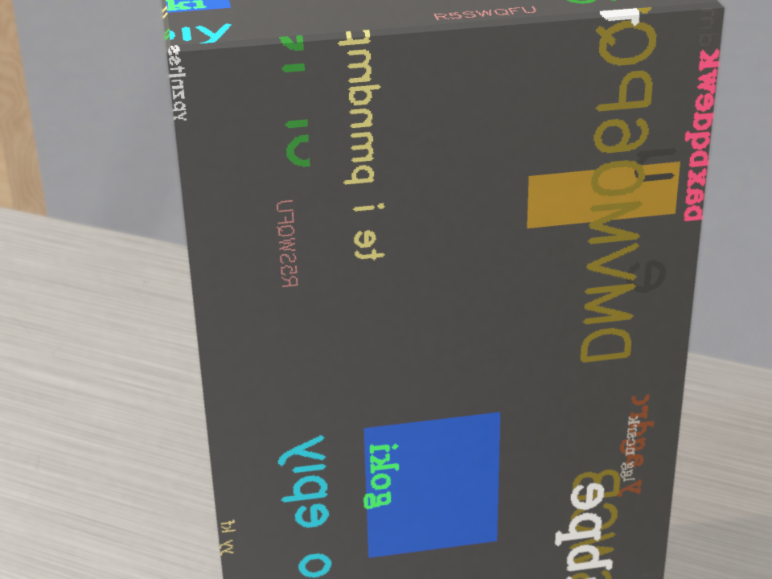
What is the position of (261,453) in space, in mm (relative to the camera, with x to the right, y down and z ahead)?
(-23, 31, 262)

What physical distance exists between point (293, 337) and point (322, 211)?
1.00 inches

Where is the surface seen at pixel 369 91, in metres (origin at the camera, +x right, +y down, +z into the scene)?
(-0.003, -0.032, 0.229)

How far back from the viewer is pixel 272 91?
22.6cm

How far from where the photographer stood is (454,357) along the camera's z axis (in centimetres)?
25.8

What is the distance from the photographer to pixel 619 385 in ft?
0.88

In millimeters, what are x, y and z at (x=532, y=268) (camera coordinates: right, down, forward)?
(26, -4, 251)

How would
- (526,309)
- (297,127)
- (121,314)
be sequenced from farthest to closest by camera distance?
1. (121,314)
2. (526,309)
3. (297,127)

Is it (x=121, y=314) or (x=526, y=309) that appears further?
(x=121, y=314)

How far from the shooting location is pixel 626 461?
27.8 centimetres

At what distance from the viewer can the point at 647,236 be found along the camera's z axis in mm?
252

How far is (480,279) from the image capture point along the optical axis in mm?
251

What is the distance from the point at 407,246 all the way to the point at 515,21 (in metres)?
0.04

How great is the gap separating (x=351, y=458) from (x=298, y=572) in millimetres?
29

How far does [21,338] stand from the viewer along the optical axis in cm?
46.5

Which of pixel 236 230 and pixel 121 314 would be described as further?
pixel 121 314

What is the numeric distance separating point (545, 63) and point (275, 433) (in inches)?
3.31

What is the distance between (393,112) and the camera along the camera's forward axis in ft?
0.76

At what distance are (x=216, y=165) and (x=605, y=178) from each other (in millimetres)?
67

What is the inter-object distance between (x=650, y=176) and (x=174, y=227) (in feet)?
7.11

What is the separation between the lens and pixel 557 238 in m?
0.25

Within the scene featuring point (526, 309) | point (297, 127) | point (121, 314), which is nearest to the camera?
point (297, 127)

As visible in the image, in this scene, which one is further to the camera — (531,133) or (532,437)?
(532,437)
